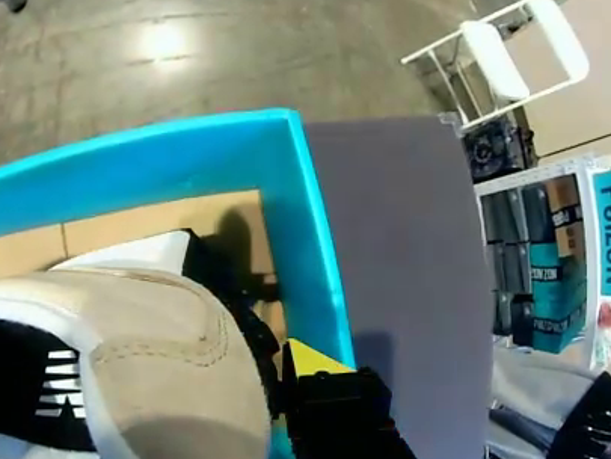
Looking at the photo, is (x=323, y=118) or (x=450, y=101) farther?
(x=450, y=101)

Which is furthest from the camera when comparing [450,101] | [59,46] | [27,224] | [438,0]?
[438,0]

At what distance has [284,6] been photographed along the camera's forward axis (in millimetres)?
1263

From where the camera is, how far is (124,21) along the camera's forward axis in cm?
101.1

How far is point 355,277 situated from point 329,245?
0.567ft

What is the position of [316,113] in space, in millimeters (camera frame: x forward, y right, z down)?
(1250, 52, -473)

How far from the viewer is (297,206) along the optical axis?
21.6 centimetres

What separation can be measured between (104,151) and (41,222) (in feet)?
0.530

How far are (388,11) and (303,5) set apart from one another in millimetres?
542

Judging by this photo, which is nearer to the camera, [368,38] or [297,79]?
[297,79]

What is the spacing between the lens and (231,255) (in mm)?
308

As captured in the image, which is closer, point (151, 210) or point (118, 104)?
point (151, 210)

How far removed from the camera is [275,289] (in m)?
0.321

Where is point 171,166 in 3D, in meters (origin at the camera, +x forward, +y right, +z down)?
(0.215, -0.098, -0.046)

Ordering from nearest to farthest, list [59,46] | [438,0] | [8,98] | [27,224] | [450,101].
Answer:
1. [27,224]
2. [8,98]
3. [59,46]
4. [450,101]
5. [438,0]

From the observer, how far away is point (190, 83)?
1090 mm

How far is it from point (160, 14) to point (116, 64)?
325mm

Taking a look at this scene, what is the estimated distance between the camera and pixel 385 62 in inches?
55.48

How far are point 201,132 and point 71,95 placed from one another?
1.222m

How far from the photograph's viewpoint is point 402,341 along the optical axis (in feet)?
1.212

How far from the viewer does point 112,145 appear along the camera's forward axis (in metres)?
0.159

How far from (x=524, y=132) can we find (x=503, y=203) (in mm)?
444

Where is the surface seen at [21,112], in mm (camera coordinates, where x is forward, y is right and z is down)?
(840, -1136, -487)
